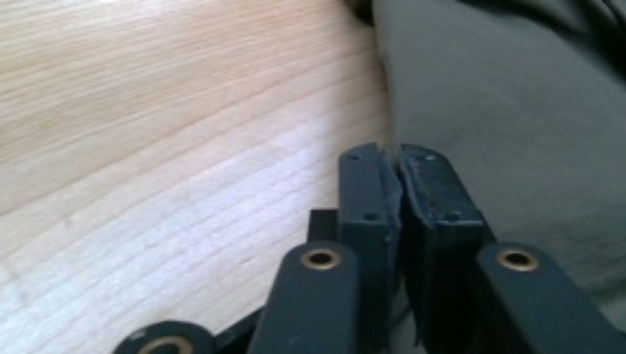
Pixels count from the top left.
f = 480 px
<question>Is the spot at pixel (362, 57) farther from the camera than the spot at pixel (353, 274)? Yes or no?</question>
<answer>yes</answer>
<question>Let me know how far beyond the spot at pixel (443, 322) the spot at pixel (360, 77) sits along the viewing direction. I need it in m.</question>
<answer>0.096 metres</answer>
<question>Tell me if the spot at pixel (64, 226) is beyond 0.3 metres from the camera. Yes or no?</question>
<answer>no</answer>
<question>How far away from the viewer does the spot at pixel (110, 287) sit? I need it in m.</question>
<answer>0.131 metres</answer>
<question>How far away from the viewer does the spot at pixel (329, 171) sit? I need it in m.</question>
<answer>0.159 metres</answer>
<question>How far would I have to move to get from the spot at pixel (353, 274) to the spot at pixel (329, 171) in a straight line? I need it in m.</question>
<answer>0.090 metres</answer>
